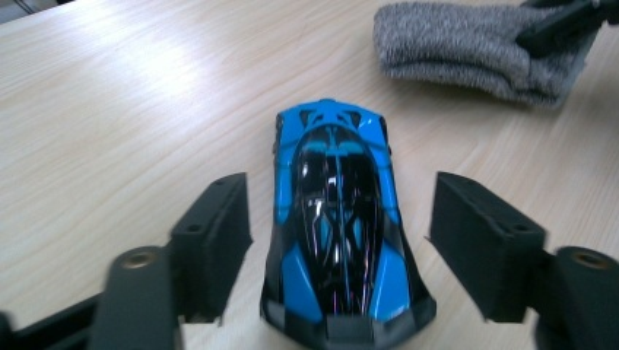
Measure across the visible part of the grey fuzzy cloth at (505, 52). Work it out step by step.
Physical size ~ 13.6 cm
Opposite edges: (374, 36), (583, 62)
Apparent size = sqrt((583 - 374)**2 + (62 - 36)**2) = 211 px
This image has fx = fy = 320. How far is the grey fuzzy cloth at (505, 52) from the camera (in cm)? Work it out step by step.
Depth = focal length * physical size / apparent size = 320 * 13.6 / 211 = 20.6 cm
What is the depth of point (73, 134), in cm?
20.6
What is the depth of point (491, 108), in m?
0.24
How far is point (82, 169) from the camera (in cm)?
19.1
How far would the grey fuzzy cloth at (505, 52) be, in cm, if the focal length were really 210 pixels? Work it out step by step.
Depth = focal length * physical size / apparent size = 210 * 13.6 / 211 = 13.5 cm
